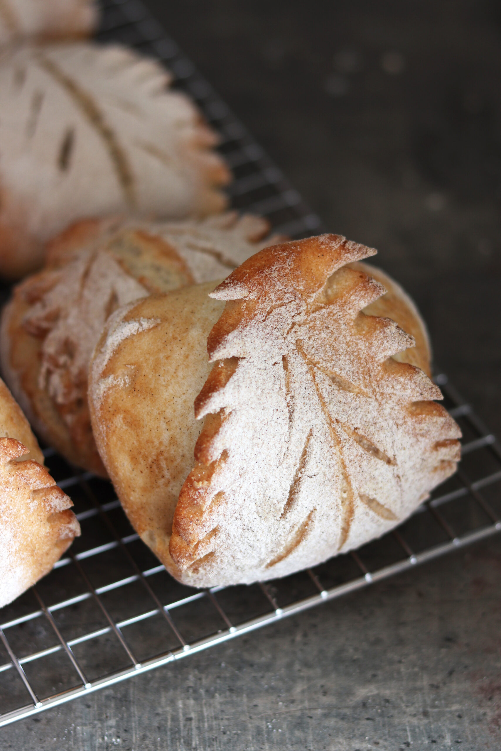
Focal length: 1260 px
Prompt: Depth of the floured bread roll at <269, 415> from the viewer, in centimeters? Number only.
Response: 36

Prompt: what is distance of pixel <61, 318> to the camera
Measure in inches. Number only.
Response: 17

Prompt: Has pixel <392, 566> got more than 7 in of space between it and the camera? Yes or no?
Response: yes

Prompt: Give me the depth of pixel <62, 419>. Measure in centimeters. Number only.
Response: 43

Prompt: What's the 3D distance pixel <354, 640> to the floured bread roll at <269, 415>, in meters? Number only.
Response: 0.09

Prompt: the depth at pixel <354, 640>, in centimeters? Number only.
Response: 41

